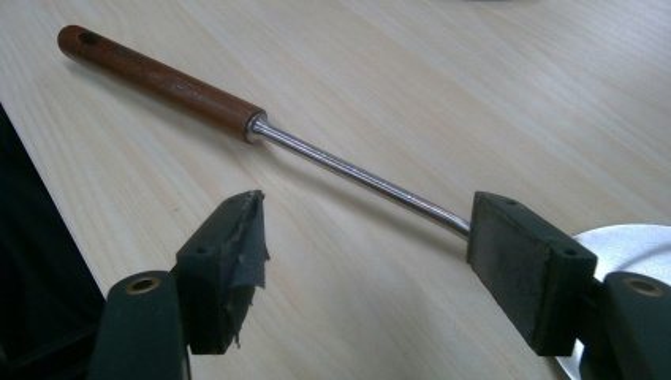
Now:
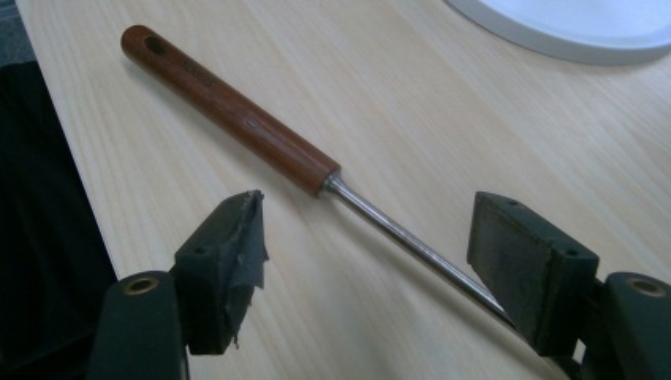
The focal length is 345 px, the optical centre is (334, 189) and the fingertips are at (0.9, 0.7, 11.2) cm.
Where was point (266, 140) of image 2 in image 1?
[194, 98]
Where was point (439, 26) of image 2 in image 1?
out of view
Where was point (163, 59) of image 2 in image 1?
[96, 48]
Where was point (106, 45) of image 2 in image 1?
[49, 51]
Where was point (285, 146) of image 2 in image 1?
[211, 100]
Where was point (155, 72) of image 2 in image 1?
[91, 62]
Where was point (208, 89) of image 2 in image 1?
[138, 66]
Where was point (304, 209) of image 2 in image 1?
[242, 159]
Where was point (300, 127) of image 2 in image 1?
[231, 91]
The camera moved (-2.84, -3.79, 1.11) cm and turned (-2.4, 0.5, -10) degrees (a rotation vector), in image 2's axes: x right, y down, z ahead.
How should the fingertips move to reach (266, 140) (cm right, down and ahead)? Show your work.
Same point in image 1: (194, 98)
Lens distortion: small
With the camera's turn undone = (194, 98) rotated by (2.4, -0.5, 10) degrees = (208, 58)
Parallax in y = 58 - 140 = -82 px
Pixels from centre = 58 - 189 = -131 px
Depth = (focal length * move down - pixels from centre * move ahead) / parallax = (345 * (-3.79) - (-131) * 1.11) / (-82) = (-1307.55 - (-145.41)) / (-82) = -1162.14 / (-82) = 14.2 cm
Right of the camera = (x - centre x) * depth / focal length = (266 - 334) * 14.2 / 345 = -2.8 cm
Down from the camera = (y - centre y) * depth / focal length = (140 - 189) * 14.2 / 345 = -2.0 cm
From the fingertips = (right, down, depth) - fingertips = (-2.8, -2.0, 14.2) - (0.9, 0.7, 11.2) = (-3.7, -2.7, 3.0) cm
Would closing now pinch that exact spot? no
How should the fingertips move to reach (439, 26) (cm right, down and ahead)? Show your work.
Same point in image 1: out of view, so can't triangulate
Depth: about 20.9 cm
Right of the camera = (x - centre x) * depth / focal length = (439 - 334) * 20.9 / 345 = 6.4 cm
Down from the camera = (y - centre y) * depth / focal length = (26 - 189) * 20.9 / 345 = -9.9 cm
From the fingertips = (right, down, depth) - fingertips = (6.4, -9.9, 20.9) - (0.9, 0.7, 11.2) = (5.5, -10.6, 9.7) cm
Would closing now pinch that exact spot? no
